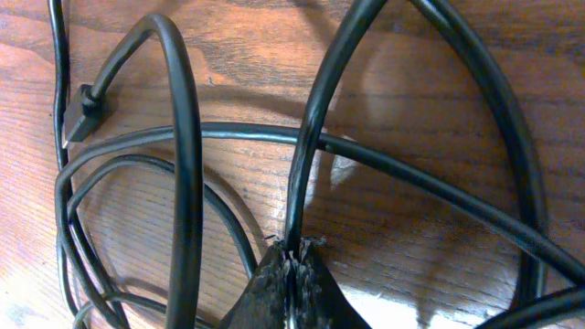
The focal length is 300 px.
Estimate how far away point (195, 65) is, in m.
0.10
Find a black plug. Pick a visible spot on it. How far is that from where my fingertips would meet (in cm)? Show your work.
Where the fingertips would meet: pixel (289, 272), depth ≈ 9.5 cm
Black plug: pixel (86, 109), depth ≈ 12.9 cm
Forward = object depth − fingertip depth = 12.9 − 9.5 = 3.4 cm
Right of the fingertips ≈ -8.9 cm
Down from the fingertips ≈ -5.9 cm
Straight-line distance = √(forward² + right² + down²) = √(3.4² + (-8.9)² + (-5.9)²) = 11.2 cm
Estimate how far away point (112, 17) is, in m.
0.12
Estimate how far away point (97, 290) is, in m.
0.17
